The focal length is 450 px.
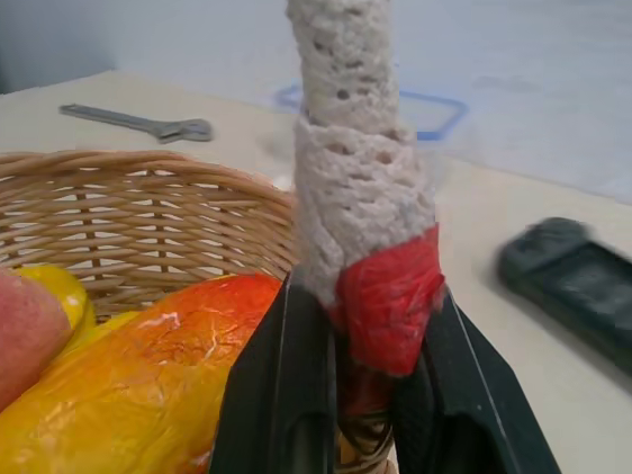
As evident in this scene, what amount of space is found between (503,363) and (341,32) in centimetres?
5.2

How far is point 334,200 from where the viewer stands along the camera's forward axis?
2.44 inches

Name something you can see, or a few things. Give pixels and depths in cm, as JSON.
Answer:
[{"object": "handle", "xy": [386, 296], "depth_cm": 6.0}]

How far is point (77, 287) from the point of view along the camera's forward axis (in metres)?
0.181

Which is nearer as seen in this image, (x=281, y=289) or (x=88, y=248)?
(x=281, y=289)

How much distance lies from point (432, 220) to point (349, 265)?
0.044 feet

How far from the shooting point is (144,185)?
0.709ft

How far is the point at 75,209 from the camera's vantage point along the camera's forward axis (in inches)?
8.64

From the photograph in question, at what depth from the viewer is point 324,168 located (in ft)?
0.205

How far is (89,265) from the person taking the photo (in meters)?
0.225

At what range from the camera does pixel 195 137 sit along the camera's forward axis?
56.6 centimetres

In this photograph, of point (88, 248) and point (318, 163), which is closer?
point (318, 163)

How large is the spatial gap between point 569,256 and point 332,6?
302mm

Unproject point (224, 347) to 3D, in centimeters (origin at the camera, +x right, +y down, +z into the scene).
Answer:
(-2.8, 3.4, 13.8)

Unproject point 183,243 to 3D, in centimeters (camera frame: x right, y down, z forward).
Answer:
(-6.7, 0.3, 22.6)

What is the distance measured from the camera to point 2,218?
209mm

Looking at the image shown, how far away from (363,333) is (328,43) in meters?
0.041

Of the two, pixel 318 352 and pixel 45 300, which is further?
pixel 45 300
